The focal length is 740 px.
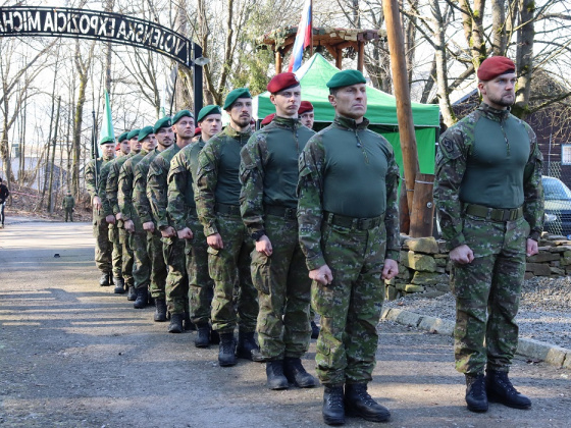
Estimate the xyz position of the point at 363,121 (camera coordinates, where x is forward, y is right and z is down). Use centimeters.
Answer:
(495, 52, -61)

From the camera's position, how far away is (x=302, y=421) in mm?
4809

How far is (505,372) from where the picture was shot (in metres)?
5.07

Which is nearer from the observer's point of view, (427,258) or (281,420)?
(281,420)

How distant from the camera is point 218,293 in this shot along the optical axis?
651 centimetres

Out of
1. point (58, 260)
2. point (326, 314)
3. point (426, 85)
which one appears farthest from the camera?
point (426, 85)

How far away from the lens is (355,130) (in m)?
4.90

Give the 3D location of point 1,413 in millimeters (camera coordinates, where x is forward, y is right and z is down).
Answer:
(5108, -1949, 1368)

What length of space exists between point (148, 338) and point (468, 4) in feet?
28.1

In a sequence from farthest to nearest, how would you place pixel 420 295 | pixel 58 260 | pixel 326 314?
1. pixel 58 260
2. pixel 420 295
3. pixel 326 314

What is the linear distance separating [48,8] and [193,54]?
8.65 ft

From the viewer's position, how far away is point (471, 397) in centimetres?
493

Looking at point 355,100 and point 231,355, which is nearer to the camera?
point 355,100

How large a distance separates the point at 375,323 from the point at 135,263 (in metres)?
5.73

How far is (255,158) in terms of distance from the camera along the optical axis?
5.63 meters

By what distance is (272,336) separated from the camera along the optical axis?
5605 mm

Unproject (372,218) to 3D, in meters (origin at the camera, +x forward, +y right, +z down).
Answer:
(4.82, 0.56, 0.03)

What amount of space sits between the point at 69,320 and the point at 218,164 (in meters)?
3.27

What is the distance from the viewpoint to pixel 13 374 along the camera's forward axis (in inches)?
244

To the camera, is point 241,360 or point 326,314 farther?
point 241,360

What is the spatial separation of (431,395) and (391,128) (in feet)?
26.4

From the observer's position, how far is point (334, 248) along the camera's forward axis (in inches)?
188

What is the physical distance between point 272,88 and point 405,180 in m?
5.03
